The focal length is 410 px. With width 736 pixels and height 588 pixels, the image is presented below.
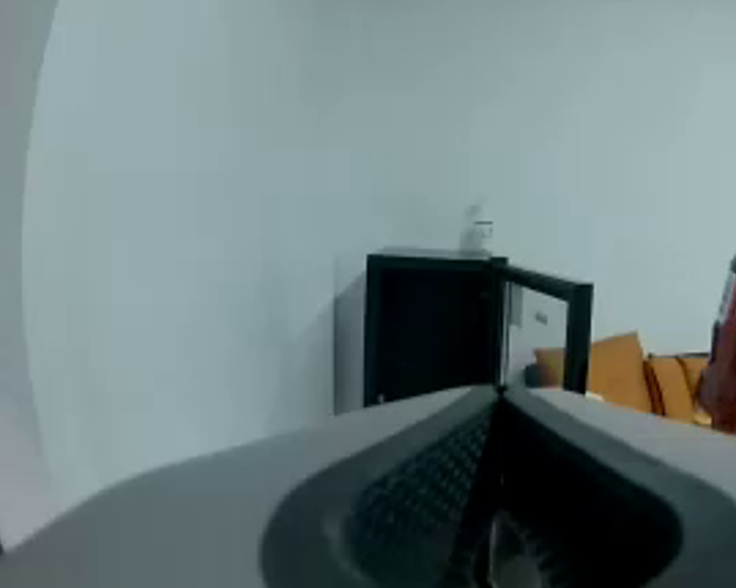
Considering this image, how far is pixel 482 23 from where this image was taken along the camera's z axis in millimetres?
1268

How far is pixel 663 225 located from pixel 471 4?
3.743 feet

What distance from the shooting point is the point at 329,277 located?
4.923 feet

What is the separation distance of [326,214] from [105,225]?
850 millimetres

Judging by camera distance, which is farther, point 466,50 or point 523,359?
point 466,50

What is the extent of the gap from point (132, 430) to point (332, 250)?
867 mm

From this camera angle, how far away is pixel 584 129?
1.263 metres

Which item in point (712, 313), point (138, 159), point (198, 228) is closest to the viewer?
point (138, 159)

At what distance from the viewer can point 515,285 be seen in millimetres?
987

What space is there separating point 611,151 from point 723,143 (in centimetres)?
50.8

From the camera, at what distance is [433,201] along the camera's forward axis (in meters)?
1.432

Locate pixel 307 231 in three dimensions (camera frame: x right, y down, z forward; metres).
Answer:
(-0.215, -0.216, 1.482)

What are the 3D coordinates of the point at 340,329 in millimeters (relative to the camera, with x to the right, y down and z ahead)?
(-101, 131, 1582)

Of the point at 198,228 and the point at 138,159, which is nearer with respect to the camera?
the point at 138,159

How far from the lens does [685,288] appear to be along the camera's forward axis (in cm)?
129.0

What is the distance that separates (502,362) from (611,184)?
31.67 inches

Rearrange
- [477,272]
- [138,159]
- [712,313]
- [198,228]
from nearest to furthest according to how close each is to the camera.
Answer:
1. [138,159]
2. [198,228]
3. [477,272]
4. [712,313]

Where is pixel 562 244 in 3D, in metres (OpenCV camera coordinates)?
(0.687, -0.158, 1.362)

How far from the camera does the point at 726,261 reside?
123.1cm

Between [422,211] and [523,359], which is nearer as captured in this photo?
[523,359]

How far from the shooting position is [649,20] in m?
1.109

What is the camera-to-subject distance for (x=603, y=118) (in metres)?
1.238

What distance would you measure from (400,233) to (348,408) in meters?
0.693
